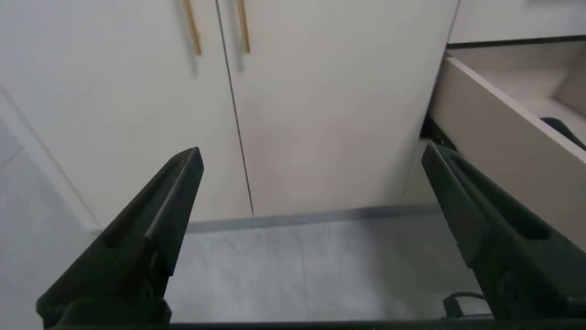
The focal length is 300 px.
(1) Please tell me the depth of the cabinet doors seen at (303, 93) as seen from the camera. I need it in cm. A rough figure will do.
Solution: 56 cm
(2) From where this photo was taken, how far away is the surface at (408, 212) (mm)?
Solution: 907 mm
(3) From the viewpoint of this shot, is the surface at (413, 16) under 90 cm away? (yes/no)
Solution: Yes
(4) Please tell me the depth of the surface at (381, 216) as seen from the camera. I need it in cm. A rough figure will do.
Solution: 91 cm
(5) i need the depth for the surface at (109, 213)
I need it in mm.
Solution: 706 mm
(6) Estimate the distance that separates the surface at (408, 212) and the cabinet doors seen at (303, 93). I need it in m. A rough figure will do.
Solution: 0.56 m
